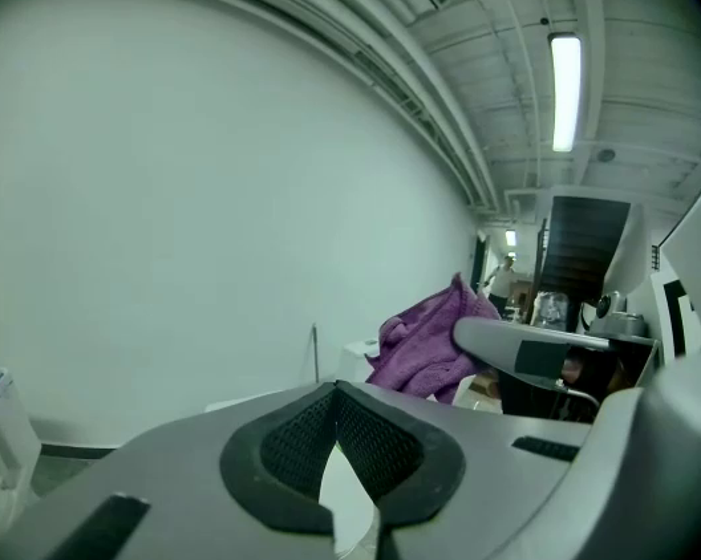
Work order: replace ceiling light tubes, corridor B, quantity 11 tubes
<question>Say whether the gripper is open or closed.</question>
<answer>The gripper's two black textured fingers appear closed, with their tips meeting.</answer>
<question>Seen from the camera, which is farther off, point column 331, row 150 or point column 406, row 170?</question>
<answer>point column 406, row 170</answer>
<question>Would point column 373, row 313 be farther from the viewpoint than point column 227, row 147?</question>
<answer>Yes</answer>
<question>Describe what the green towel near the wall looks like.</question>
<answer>The towel is purple rather than green, and it looks bunched up and draped.</answer>
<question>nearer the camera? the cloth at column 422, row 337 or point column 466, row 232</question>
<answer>cloth at column 422, row 337</answer>
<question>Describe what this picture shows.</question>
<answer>A wide-angle view from a gripper with black textured fingers shows a plain pale wall, a bunched-up purple cloth, some white and grey equipment on the right, and a ceiling with exposed pipes and a bright light, with a person in the background.</answer>
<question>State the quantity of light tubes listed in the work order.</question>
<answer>11 tubes</answer>
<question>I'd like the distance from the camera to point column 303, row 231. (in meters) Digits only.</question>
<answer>1.121</answer>
